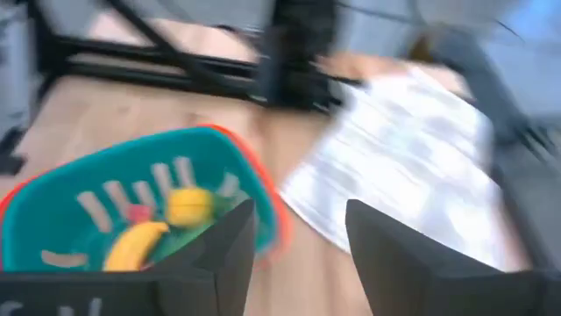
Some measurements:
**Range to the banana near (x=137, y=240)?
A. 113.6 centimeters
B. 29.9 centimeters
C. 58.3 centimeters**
B.

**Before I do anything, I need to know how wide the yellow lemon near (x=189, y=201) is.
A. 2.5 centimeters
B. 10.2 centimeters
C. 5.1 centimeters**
C.

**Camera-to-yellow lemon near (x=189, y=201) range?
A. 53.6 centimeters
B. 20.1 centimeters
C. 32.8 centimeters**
C.

